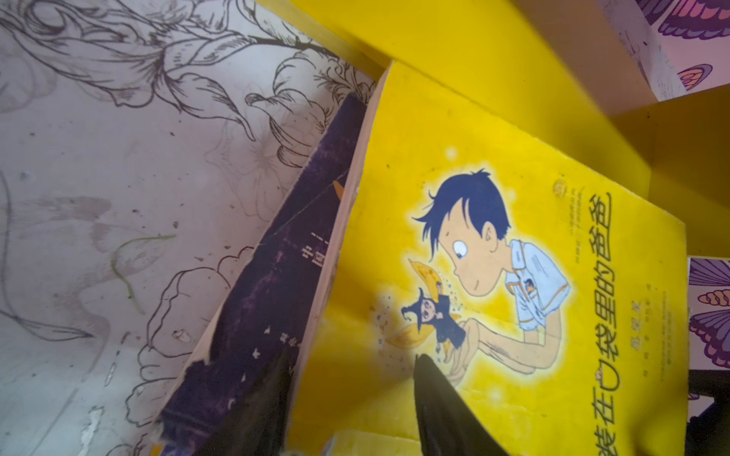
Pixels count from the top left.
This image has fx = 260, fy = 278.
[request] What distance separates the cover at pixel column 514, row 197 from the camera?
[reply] 12.3cm
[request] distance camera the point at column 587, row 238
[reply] 13.6cm
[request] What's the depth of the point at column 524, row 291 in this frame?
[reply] 11.8cm
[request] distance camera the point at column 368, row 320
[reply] 9.3cm
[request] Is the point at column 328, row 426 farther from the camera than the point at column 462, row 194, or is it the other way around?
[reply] The point at column 462, row 194
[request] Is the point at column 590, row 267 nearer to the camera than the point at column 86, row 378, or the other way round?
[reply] The point at column 86, row 378
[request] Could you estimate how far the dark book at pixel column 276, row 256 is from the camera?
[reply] 10.5cm
